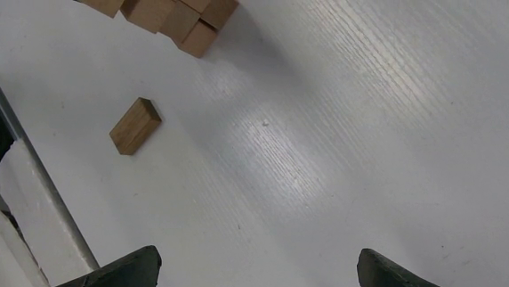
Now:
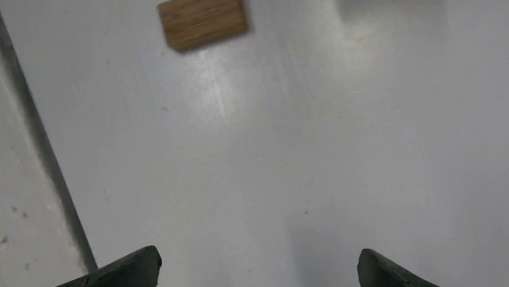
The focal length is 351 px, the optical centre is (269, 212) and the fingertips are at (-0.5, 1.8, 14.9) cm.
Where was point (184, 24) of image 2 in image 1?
[124, 137]
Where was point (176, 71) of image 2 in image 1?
[132, 167]
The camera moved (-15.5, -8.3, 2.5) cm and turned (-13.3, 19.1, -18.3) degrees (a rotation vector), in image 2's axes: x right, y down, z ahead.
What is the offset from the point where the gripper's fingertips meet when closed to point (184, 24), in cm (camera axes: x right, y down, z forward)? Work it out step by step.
In image 1: (124, 137)
Lens distortion: small
Corrected for the turn = (124, 137) rotated by (13.3, -19.1, 18.3) degrees = (-7, -65)
Disparity in x = -7 - 184 = -191 px
Pixels from centre = -7 - 269 = -276 px
Depth = (focal length * move right - pixels from centre * move ahead) / disparity = (351 * (-15.5) - (-276) * 2.5) / (-191) = (-5440.5 - (-690)) / (-191) = -4750.5 / (-191) = 24.9 cm
Right of the camera ~ -6.1 cm
Down from the camera ~ -13.5 cm
From the fingertips = (right, down, depth) - fingertips = (-6.1, -13.5, 24.9) - (-0.5, 1.8, 14.9) = (-5.6, -15.3, 10.0) cm
Would closing now pinch that exact spot? no
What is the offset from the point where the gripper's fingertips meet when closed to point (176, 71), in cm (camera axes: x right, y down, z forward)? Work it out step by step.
In image 1: (132, 167)
Lens distortion: small
Corrected for the turn = (132, 167) rotated by (13.3, -19.1, 18.3) degrees = (-3, -18)
Disparity in x = -3 - 176 = -179 px
Pixels from centre = -3 - 269 = -272 px
Depth = (focal length * move right - pixels from centre * move ahead) / disparity = (351 * (-15.5) - (-272) * 2.5) / (-179) = (-5440.5 - (-680)) / (-179) = -4760.5 / (-179) = 26.6 cm
Right of the camera = (x - centre x) * depth / focal length = (176 - 269) * 26.6 / 351 = -7.0 cm
Down from the camera = (y - centre y) * depth / focal length = (71 - 212) * 26.6 / 351 = -10.7 cm
From the fingertips = (right, down, depth) - fingertips = (-7.0, -10.7, 26.6) - (-0.5, 1.8, 14.9) = (-6.5, -12.5, 11.7) cm
Would closing now pinch that exact spot? no
